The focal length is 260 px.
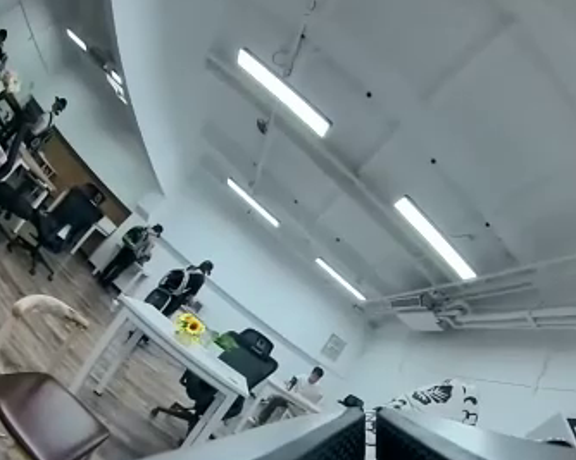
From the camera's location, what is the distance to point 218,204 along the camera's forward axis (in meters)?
6.408

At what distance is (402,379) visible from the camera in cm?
393.1

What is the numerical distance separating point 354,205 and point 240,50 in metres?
2.929

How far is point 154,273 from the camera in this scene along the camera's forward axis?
5.544 m

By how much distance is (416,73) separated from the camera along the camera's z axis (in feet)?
8.117

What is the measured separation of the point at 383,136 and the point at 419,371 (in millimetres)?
3935

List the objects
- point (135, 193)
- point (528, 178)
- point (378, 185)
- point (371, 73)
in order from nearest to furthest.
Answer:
point (528, 178)
point (371, 73)
point (378, 185)
point (135, 193)

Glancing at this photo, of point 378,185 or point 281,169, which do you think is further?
point 281,169

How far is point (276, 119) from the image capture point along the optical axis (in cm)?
413.2

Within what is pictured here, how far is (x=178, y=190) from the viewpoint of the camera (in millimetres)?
6302

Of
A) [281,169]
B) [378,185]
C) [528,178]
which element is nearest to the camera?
[528,178]

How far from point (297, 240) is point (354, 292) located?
182.6 centimetres

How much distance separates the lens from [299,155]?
461.4cm

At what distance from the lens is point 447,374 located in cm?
311.0

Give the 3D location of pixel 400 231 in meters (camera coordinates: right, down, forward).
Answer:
(1.798, -0.010, 3.946)

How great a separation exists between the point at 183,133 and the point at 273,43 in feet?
9.163

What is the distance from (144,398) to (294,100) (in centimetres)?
329.5

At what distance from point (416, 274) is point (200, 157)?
5.687 meters

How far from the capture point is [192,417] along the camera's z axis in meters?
2.067

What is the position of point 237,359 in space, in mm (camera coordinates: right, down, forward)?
(-482, 1083, 2123)

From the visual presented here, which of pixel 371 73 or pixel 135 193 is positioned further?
pixel 135 193

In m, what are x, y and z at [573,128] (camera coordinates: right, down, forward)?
(2.625, -1.189, 1.540)

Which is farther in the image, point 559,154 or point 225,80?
point 225,80
